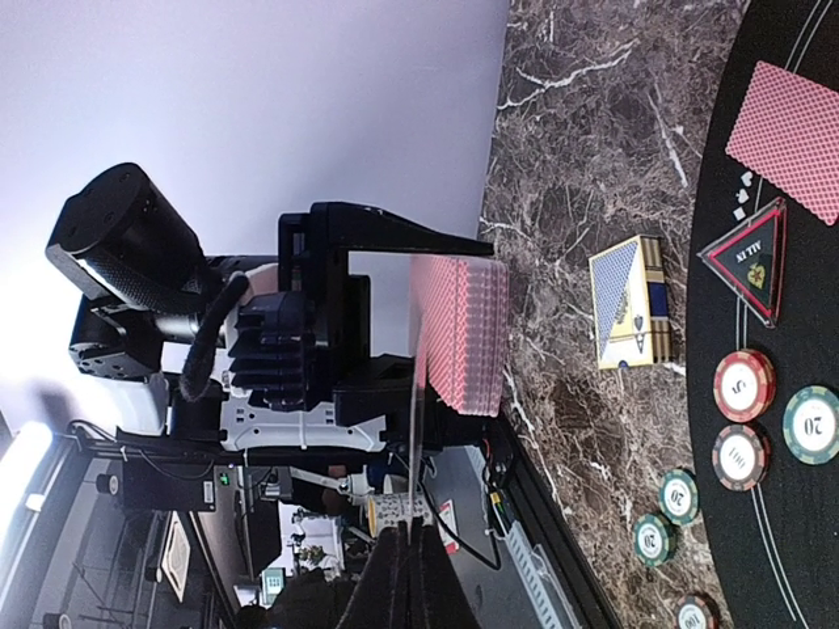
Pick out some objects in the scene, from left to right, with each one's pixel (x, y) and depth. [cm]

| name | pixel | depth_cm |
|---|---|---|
| playing card box | [631, 313] | 29.1 |
| green poker chip | [654, 539] | 25.7 |
| green poker chip | [678, 490] | 25.0 |
| red poker chip | [745, 384] | 19.8 |
| black triangular all-in button | [749, 258] | 20.0 |

